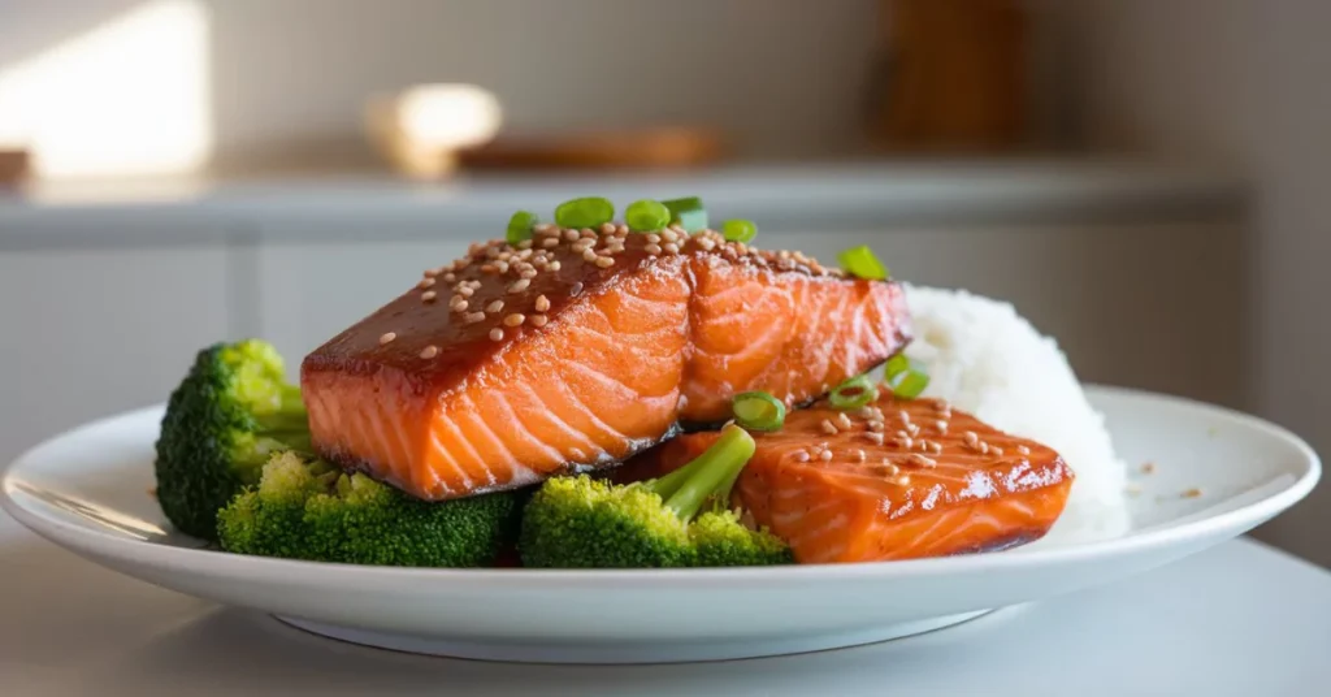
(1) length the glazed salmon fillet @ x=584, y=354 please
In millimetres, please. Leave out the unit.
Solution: 119
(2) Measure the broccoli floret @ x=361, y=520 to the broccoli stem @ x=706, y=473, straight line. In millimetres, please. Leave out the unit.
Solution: 66
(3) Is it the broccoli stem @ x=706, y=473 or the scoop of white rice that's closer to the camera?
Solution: broccoli stem
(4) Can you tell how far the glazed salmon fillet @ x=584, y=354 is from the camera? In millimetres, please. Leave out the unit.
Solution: 478
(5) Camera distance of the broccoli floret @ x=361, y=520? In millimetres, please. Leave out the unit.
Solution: 457
